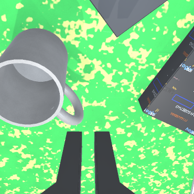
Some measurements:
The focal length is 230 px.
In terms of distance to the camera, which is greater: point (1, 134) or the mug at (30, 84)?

My answer is point (1, 134).

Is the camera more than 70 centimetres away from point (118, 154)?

No.

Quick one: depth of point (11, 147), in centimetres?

33.2 centimetres, roughly.

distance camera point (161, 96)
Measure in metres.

0.266 metres.

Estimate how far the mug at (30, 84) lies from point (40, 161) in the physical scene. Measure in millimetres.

Estimated: 141 millimetres.

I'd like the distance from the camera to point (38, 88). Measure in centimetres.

Estimated at 26.0 centimetres.

